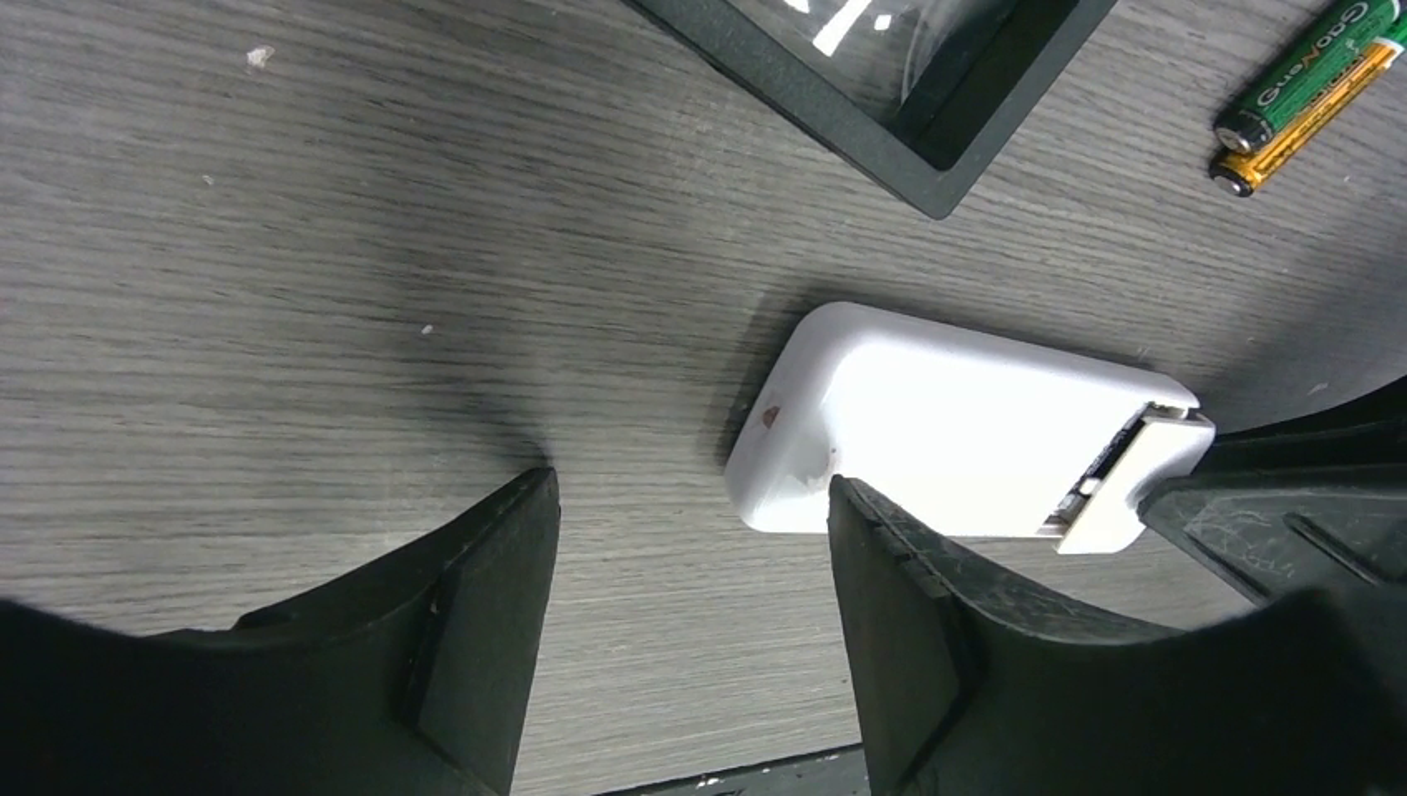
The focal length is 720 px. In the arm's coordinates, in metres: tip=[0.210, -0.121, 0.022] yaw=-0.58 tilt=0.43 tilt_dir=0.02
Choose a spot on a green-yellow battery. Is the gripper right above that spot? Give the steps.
Green-yellow battery: at (1276, 98)
Going straight down, the gripper lands at: (669, 451)
Offset right in the image ≈ 0.130 m
Offset up in the image ≈ 0.066 m
Image right, in the arm's axes = (cos(yaw), sin(yaw)) = (cos(-0.58), sin(-0.58)) = (0.836, -0.548)
Image up, in the arm's axes = (-sin(yaw), cos(yaw)) = (0.548, 0.836)
Move = offset right * image right + offset up * image up = 0.130 * (0.836, -0.548) + 0.066 * (0.548, 0.836) = (0.145, -0.016) m
New position = tip + move = (0.210, -0.121) + (0.145, -0.016) = (0.355, -0.137) m
Length of the move = sqrt(0.145^2 + (-0.016)^2) = 0.146 m
Lined up (within 0.02 m)? 0.146 >= 0.02, so no
